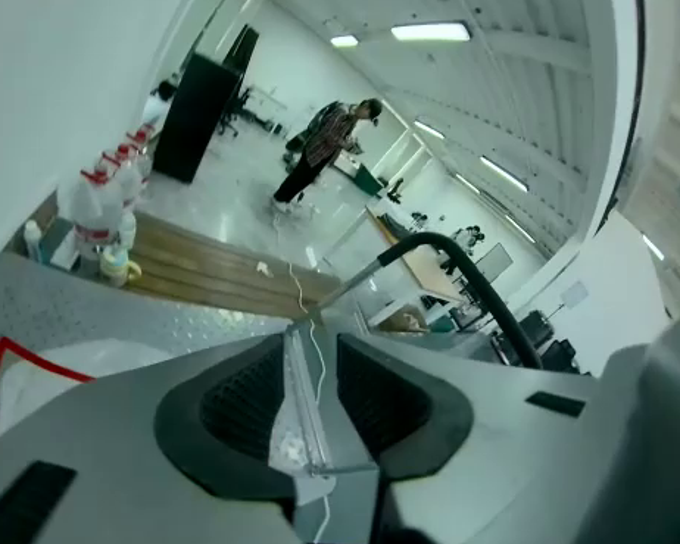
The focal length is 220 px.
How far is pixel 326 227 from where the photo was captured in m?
3.039

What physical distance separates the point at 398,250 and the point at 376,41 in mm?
4521

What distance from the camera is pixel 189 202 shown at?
1513 mm

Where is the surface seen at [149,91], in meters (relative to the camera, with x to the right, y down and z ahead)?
(-1.280, -1.188, 0.864)

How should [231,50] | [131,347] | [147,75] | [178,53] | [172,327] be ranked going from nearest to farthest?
[131,347], [172,327], [147,75], [178,53], [231,50]

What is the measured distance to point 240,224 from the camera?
1831mm

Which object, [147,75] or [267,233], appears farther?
[267,233]

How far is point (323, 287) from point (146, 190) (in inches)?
63.99

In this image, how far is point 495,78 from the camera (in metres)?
1.798

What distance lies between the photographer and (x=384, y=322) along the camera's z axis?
1.970 m

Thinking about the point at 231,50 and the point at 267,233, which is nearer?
the point at 267,233

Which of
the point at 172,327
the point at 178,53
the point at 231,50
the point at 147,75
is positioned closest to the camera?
the point at 172,327

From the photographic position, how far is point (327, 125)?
6.381ft

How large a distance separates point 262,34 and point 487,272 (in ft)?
25.852

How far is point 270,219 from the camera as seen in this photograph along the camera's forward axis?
221.2 centimetres

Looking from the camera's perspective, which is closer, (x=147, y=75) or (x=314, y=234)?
(x=147, y=75)

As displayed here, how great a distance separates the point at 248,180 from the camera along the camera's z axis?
95.84 inches

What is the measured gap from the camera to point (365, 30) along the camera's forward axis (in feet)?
8.199

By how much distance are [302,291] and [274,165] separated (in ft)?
8.961

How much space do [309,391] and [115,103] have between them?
162.6 centimetres

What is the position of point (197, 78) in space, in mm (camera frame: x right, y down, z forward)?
(-1010, -1384, 1032)

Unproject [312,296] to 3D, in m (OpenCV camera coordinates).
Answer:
(-0.202, 0.186, 1.685)

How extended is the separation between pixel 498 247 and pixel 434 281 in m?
4.951
